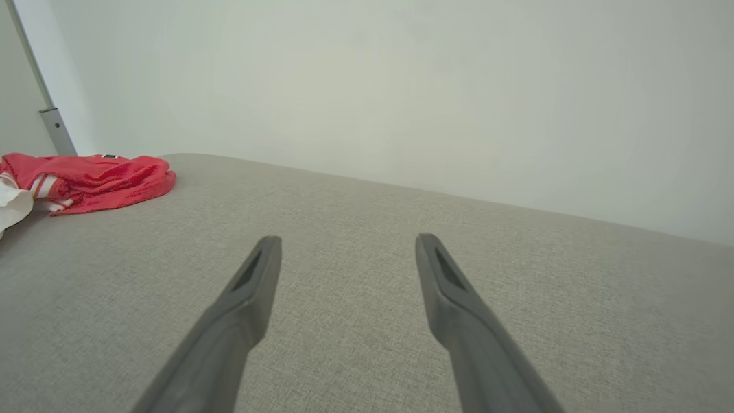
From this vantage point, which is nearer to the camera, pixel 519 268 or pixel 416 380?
pixel 416 380

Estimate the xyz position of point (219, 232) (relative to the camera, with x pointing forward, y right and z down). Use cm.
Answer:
(31.8, -14.3, 2.5)

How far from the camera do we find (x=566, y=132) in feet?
1.586

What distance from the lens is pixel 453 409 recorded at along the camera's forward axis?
165 mm

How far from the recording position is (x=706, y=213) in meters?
0.441

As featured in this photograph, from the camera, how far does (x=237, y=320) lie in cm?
7.6

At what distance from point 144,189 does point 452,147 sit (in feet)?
1.464

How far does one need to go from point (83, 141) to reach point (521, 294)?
1.301 meters

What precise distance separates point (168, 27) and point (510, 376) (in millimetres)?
898

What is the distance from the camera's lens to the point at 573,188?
1.652 ft

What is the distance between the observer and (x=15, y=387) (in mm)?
185

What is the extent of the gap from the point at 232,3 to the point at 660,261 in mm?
747

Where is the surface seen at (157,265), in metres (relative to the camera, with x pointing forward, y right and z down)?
(0.275, -0.180, 0.050)

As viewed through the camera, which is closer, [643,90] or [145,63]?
[643,90]

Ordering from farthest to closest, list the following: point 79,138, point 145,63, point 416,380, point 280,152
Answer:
point 79,138 → point 145,63 → point 280,152 → point 416,380

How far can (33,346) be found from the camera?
8.28 inches

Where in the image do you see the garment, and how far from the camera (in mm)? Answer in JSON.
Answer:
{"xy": [84, 175], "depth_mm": 391}

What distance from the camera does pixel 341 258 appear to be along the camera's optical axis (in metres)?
0.276
